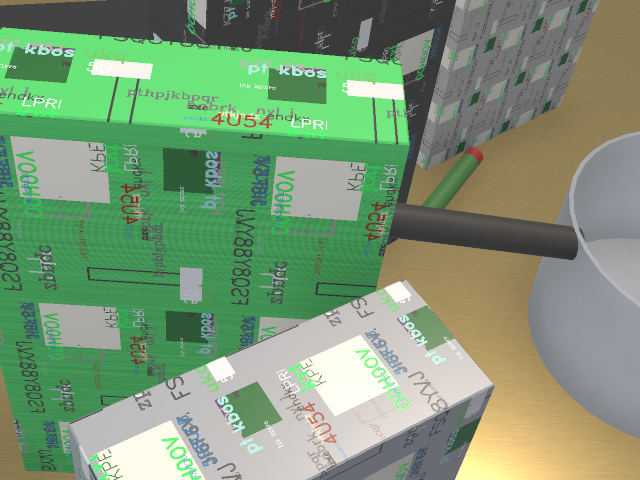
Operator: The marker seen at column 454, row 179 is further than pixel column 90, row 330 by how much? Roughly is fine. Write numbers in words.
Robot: Three hundred one millimetres.
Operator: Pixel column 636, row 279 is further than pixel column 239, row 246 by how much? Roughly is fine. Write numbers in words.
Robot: Three hundred nine millimetres.
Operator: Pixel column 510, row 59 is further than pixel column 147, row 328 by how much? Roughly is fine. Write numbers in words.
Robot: Two hundred ninety-five millimetres.
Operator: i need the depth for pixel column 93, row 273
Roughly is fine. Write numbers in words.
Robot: Four hundred fifty-seven millimetres.
